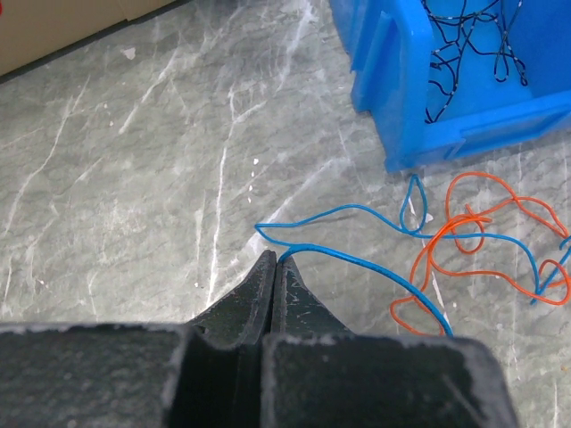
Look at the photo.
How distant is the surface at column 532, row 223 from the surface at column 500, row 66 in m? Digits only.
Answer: 0.124
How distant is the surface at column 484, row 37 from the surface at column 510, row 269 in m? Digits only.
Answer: 0.183
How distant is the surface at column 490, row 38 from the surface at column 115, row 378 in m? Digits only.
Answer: 0.353
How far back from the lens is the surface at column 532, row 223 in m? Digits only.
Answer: 0.266
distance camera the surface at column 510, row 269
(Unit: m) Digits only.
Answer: 0.257
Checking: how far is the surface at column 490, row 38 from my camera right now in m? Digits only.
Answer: 0.298
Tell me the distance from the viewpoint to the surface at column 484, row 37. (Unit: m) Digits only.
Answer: 0.298
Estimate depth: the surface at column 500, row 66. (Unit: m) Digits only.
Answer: 0.293
